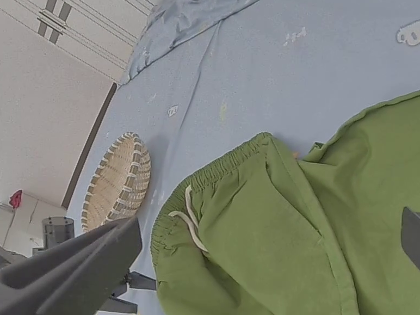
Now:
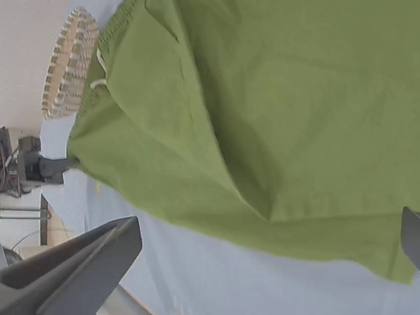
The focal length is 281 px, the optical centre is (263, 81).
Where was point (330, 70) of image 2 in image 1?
[393, 299]
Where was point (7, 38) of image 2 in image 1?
[44, 108]
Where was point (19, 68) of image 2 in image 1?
[50, 139]
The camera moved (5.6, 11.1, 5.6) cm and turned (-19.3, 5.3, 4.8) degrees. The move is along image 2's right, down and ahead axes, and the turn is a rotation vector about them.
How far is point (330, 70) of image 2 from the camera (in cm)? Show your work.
Match in image 1: (393, 299)
Lens distortion: too large to triangulate
Depth by eye ≈ 19.4 cm
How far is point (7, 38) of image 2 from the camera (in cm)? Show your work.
Match in image 1: (44, 108)
Lens distortion: too large to triangulate
Depth by eye ≈ 233.8 cm
